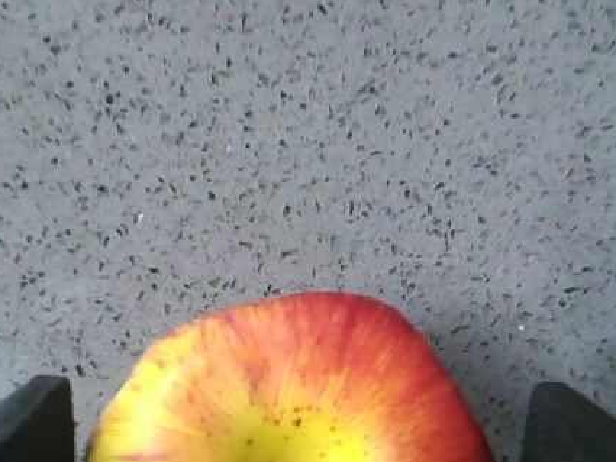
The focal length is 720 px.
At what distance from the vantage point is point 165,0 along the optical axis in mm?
194

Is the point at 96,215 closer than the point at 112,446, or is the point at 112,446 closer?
the point at 112,446

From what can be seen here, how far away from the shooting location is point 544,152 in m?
0.19

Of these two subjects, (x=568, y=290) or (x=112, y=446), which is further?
(x=568, y=290)

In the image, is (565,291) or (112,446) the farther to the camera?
(565,291)

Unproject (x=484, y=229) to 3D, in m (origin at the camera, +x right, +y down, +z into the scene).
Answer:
(0.044, 0.000, 0.180)

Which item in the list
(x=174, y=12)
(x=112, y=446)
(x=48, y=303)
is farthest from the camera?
(x=174, y=12)

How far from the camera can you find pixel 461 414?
109 millimetres

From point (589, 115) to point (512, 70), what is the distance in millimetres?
23

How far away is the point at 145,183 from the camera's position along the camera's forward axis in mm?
180

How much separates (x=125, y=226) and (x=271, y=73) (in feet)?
0.18

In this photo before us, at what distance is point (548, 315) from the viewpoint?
175 millimetres

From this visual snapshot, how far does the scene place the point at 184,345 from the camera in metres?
0.11

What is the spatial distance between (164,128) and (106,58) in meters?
0.03

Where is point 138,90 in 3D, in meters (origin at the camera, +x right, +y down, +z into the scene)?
(-0.044, -0.036, 0.187)

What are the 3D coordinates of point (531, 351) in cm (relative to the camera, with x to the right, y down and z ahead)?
(5.4, 2.9, 17.3)

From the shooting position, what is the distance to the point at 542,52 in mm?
194

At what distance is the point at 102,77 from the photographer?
0.616ft

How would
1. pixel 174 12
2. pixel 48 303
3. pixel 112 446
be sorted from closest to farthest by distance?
1. pixel 112 446
2. pixel 48 303
3. pixel 174 12

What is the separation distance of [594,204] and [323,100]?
74 mm

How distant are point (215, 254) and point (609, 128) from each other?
0.352 feet

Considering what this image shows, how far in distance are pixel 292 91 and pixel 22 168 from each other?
0.07 m

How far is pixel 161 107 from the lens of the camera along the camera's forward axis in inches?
7.32
